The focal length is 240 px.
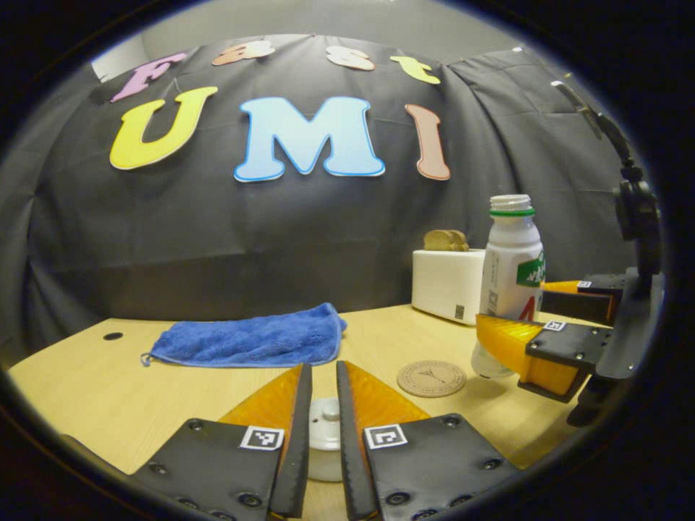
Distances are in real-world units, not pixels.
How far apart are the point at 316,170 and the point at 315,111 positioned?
0.803 ft

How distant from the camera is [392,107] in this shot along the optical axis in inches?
25.15

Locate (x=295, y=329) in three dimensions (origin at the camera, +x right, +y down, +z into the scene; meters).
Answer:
(-0.091, 0.140, 0.394)

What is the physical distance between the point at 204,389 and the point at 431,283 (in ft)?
1.735

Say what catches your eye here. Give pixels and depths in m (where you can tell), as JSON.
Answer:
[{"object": "blue towel", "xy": [249, 339], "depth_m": 0.352}, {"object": "lid", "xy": [326, 429]}, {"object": "pale wooden table", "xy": [108, 391]}, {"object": "round coaster", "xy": [431, 378], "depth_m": 0.258}, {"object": "black cloth wall", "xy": [216, 231], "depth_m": 0.501}, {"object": "white toaster", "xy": [444, 286], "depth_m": 0.503}]

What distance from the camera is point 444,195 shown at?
69.3cm

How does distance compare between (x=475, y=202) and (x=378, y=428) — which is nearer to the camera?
(x=378, y=428)

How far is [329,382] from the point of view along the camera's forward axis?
0.275 metres

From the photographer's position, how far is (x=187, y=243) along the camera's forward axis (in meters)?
0.477

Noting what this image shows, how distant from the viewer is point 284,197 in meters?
0.548

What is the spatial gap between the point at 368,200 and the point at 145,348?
2.190ft

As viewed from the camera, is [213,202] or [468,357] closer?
[468,357]

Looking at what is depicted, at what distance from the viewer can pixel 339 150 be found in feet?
1.901

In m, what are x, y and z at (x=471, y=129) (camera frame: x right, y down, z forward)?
(0.527, -0.605, 0.703)

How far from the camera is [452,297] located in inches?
18.90

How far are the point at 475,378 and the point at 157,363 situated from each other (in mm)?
496

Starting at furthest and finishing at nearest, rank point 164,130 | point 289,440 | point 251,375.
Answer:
point 164,130 > point 251,375 > point 289,440

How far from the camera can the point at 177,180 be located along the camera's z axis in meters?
0.453
